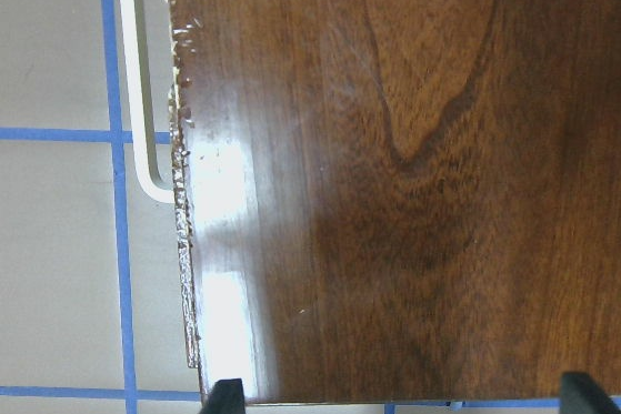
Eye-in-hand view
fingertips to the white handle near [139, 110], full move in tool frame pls left 13.1 centimeters, up 9.3 centimeters, forward 12.7 centimeters
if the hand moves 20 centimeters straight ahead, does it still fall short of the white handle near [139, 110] no
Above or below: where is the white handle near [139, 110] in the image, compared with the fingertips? above
